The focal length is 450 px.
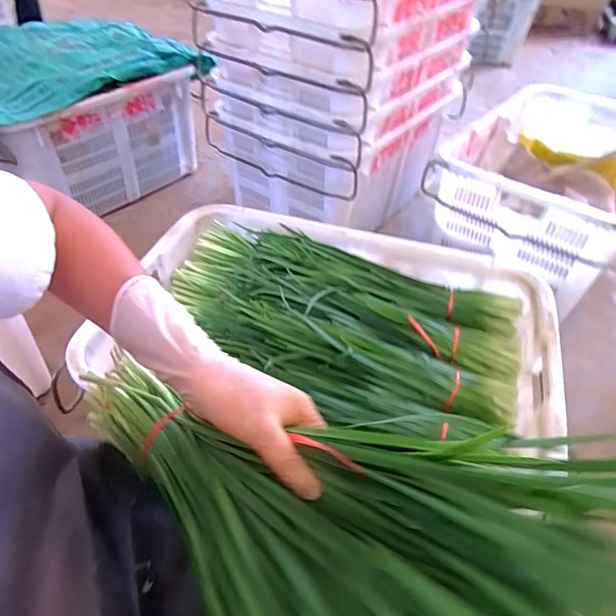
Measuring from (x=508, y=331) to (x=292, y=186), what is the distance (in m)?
0.665

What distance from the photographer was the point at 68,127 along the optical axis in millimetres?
1138

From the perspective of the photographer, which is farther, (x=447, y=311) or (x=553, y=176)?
(x=553, y=176)

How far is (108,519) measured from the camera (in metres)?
0.372

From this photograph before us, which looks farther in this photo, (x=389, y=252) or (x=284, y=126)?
(x=284, y=126)

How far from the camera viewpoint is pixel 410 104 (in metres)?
1.141

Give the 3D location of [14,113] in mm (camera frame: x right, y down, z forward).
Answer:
(-686, -446, 1078)

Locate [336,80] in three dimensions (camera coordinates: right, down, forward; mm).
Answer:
(56, -446, 944)

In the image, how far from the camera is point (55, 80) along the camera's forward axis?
45.25 inches

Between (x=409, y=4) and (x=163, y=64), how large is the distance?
0.675 meters

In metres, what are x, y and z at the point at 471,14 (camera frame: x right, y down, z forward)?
(0.394, -0.697, 1.167)

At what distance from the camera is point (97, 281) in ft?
1.225

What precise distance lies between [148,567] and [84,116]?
1129mm

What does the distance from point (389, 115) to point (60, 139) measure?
2.629 ft

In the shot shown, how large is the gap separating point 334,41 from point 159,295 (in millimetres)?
738

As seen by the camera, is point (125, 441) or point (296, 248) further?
point (296, 248)

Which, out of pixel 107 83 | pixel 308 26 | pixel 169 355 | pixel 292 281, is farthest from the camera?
pixel 107 83

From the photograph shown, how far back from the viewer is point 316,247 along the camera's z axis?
0.837 m

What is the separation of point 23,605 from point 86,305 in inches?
9.04

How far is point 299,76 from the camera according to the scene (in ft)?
3.210

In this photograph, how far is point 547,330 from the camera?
673mm

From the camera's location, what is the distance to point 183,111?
1400 mm

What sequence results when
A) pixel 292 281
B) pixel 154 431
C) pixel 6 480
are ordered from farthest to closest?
pixel 292 281, pixel 154 431, pixel 6 480
